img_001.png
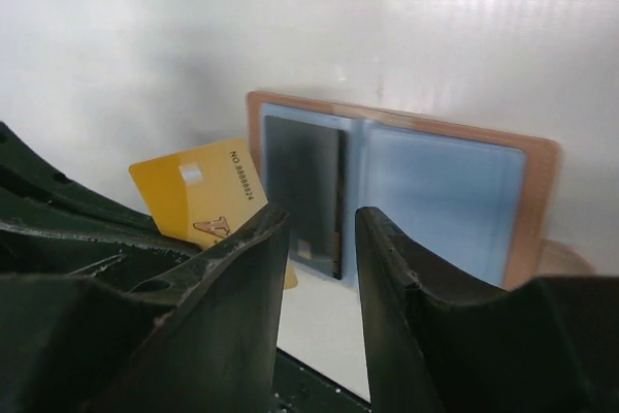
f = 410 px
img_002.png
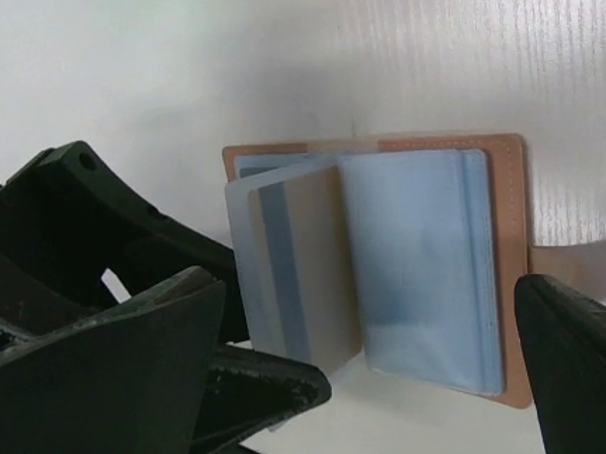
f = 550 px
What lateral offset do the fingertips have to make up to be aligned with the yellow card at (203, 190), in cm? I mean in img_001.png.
5.4 centimeters left
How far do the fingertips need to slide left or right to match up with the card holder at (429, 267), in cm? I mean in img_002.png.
2.3 centimeters right
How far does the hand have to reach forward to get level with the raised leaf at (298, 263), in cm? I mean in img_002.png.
about 4.0 centimeters
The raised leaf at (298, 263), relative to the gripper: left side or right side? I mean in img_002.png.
left
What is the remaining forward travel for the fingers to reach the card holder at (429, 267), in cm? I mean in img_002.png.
about 4.0 centimeters
